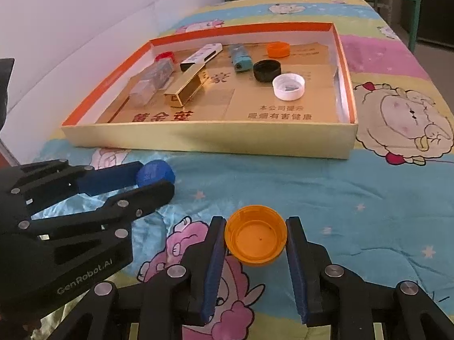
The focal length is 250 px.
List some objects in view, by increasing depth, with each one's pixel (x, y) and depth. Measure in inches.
1. white bottle cap: [288, 87], 9.3 in
2. black bottle cap: [265, 70], 9.8 in
3. shallow cardboard box: [227, 94], 9.9 in
4. shallow cardboard box: [94, 123], 10.4 in
5. teal plastic lighter: [241, 61], 10.4 in
6. clear plastic bottle: [154, 77], 10.7 in

